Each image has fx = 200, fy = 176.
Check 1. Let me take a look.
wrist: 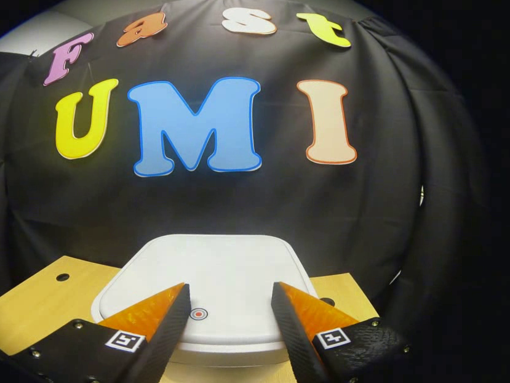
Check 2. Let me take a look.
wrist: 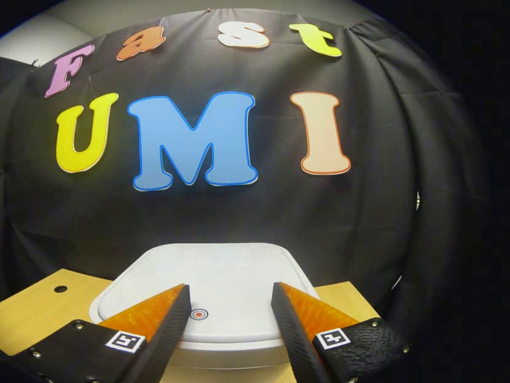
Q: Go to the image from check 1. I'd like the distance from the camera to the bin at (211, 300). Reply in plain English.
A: Looking through the camera, the bin at (211, 300) is about 14.5 cm away.
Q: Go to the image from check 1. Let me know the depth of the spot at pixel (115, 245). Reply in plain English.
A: Relative to the camera, the spot at pixel (115, 245) sits at a depth of 47.5 cm.
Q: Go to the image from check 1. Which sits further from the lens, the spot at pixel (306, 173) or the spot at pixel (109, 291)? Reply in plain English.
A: Of the pair the spot at pixel (109, 291) and the spot at pixel (306, 173), the one farther out is the spot at pixel (306, 173).
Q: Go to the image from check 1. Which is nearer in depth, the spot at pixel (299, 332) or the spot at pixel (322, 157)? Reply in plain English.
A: In the comparison between the spot at pixel (299, 332) and the spot at pixel (322, 157), the closer to the camera is the spot at pixel (299, 332).
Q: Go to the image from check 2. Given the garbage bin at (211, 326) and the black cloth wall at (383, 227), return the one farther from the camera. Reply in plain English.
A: Out of the garbage bin at (211, 326) and the black cloth wall at (383, 227), the one further from the camera is the black cloth wall.
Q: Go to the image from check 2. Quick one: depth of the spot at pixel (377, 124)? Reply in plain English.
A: The range from the camera to the spot at pixel (377, 124) is 55.9 cm.
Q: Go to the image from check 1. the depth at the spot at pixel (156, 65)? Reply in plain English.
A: The photo places the spot at pixel (156, 65) at a depth of 39.9 cm.
